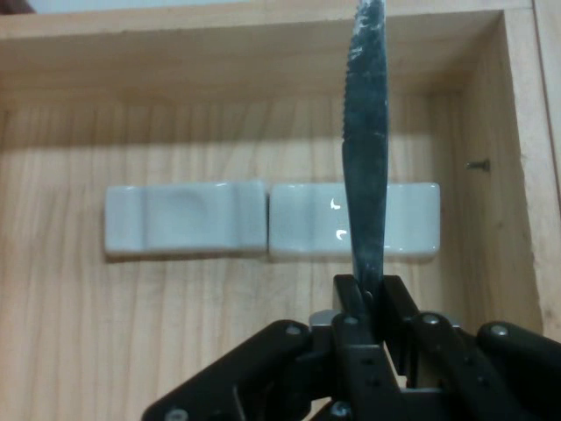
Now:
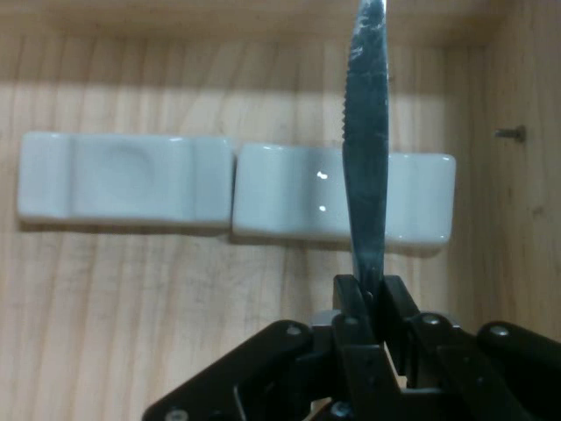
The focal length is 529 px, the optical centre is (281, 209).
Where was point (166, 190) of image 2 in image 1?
[217, 225]
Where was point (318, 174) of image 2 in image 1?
[333, 205]
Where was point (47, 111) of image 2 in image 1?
[119, 168]
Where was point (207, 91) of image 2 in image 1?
[241, 143]
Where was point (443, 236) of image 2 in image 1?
[434, 247]
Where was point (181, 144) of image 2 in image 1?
[225, 187]
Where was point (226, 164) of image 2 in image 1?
[261, 201]
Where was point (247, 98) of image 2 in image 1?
[273, 147]
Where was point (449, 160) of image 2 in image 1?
[435, 187]
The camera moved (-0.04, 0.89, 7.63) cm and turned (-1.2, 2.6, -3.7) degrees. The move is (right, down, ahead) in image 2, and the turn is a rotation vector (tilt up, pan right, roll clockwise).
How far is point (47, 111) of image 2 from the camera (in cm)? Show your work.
Same point in image 1: (119, 168)
Lens distortion: small
With the camera's turn undone = (119, 168) rotated by (1.2, -2.6, 3.7) degrees = (95, 145)
Shift in x = 95 - 47 = 48 px
Pixels from centre = 95 - 281 = -186 px
Depth = (focal length * move right - pixels from centre * move ahead) / shift = (529 * (-0.04) - (-186) * 7.63) / 48 = (-21.16 - (-1419.18)) / 48 = 1398.02 / 48 = 29.1 cm
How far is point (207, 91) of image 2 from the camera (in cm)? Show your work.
Same point in image 1: (241, 143)
Lens distortion: small
With the camera's turn undone = (241, 143) rotated by (1.2, -2.6, 3.7) degrees = (221, 128)
Shift in y = 128 - 91 = 37 px
Pixels from centre = 128 - 209 = -81 px
Depth = (focal length * move down - pixels from centre * move ahead) / shift = (529 * 0.89 - (-81) * 7.63) / 37 = (470.81 - (-618.03)) / 37 = 1088.84 / 37 = 29.4 cm
